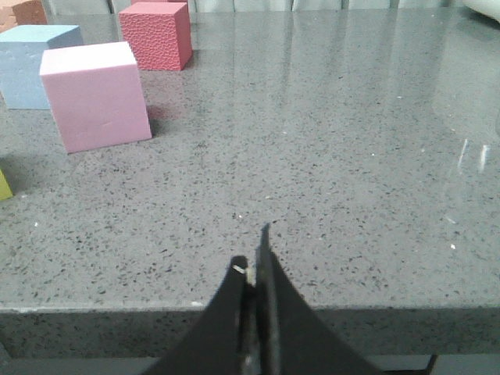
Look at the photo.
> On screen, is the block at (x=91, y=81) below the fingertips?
No.
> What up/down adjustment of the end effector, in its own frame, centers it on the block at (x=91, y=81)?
Up: 4.0 cm.
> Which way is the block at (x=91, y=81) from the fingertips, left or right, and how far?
Left: 11.1 cm.
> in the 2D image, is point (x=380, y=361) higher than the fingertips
No.
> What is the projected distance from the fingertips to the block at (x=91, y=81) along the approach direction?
About 17.2 cm.
